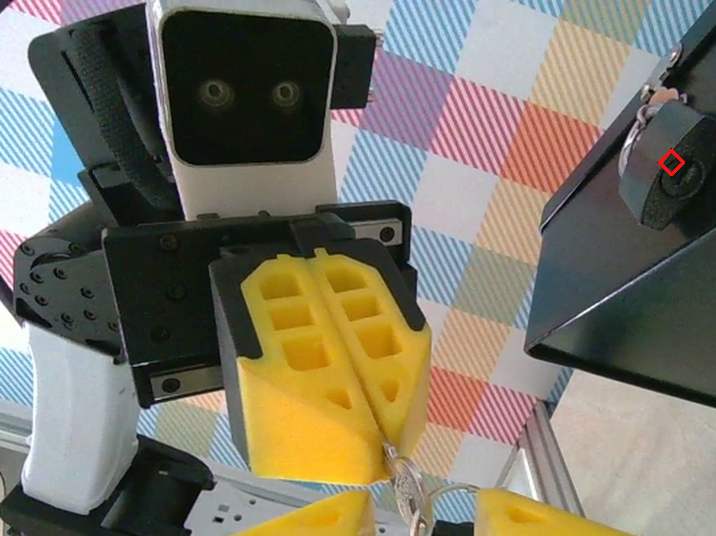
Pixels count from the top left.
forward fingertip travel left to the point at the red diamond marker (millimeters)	78
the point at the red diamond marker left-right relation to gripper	right
